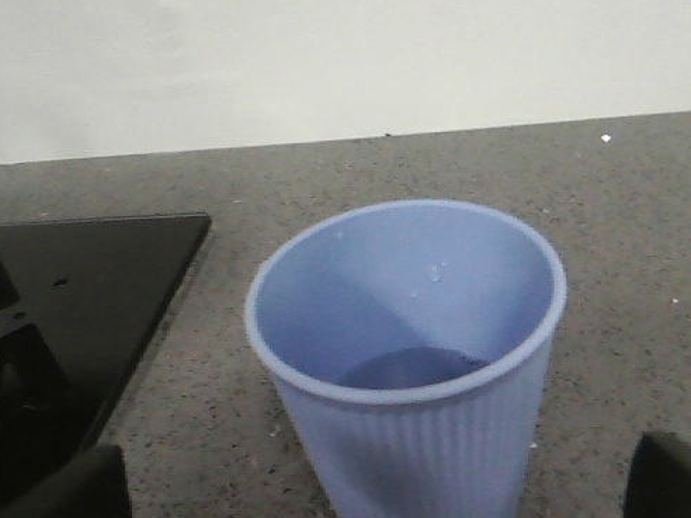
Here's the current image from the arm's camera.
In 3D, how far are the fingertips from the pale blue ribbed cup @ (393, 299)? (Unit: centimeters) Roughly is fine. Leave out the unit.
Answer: 11
